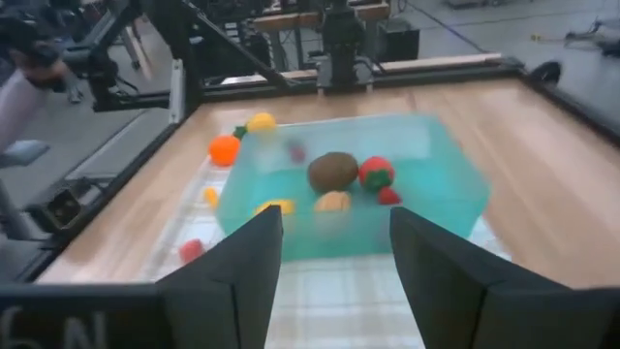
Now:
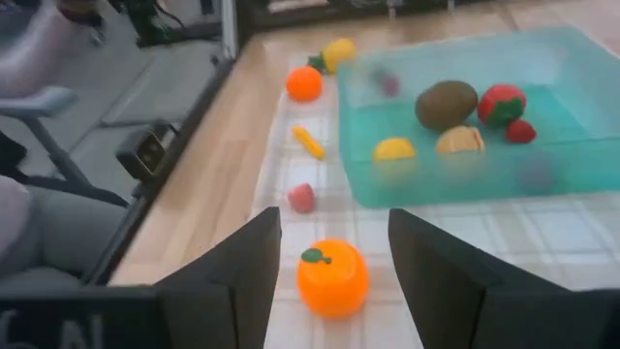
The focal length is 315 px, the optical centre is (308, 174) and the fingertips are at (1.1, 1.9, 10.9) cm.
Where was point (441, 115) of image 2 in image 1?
[324, 181]
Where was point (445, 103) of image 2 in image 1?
[326, 171]
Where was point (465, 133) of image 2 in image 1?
[336, 196]
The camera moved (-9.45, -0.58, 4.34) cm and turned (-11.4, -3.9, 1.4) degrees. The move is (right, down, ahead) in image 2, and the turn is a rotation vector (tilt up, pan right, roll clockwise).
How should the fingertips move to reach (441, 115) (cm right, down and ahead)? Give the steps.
Match in image 1: (324, 181)
Lens distortion: small
Corrected for the turn = (324, 181) rotated by (11.4, 3.9, -1.4) degrees = (345, 117)
Parallax in x = 345 - 441 = -96 px
Pixels from centre = 345 - 308 = 37 px
Depth = (focal length * move right - pixels from centre * move ahead) / parallax = (315 * (-9.45) - 37 * 4.34) / (-96) = (-2976.75 - 160.58) / (-96) = -3137.33 / (-96) = 32.7 cm
Right of the camera = (x - centre x) * depth / focal length = (441 - 308) * 32.7 / 315 = 13.8 cm
Down from the camera = (y - centre y) * depth / focal length = (115 - 174) * 32.7 / 315 = -6.1 cm
From the fingertips = (right, down, depth) - fingertips = (13.8, -6.1, 32.7) - (1.1, 1.9, 10.9) = (12.7, -8.0, 21.8) cm
Would closing now pinch that exact spot? no
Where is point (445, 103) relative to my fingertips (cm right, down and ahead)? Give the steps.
Match in image 1: (326, 171)
Lens distortion: small
Corrected for the turn = (326, 171) rotated by (11.4, 3.9, -1.4) degrees = (347, 106)
Parallax in x = 347 - 445 = -98 px
Pixels from centre = 347 - 308 = 39 px
Depth = (focal length * move right - pixels from centre * move ahead) / parallax = (315 * (-9.45) - 39 * 4.34) / (-98) = (-2976.75 - 169.26) / (-98) = -3146.01 / (-98) = 32.1 cm
Right of the camera = (x - centre x) * depth / focal length = (445 - 308) * 32.1 / 315 = 14.0 cm
Down from the camera = (y - centre y) * depth / focal length = (103 - 174) * 32.1 / 315 = -7.2 cm
From the fingertips = (right, down, depth) - fingertips = (14.0, -7.2, 32.1) - (1.1, 1.9, 10.9) = (12.9, -9.1, 21.2) cm
Would closing now pinch that exact spot? no
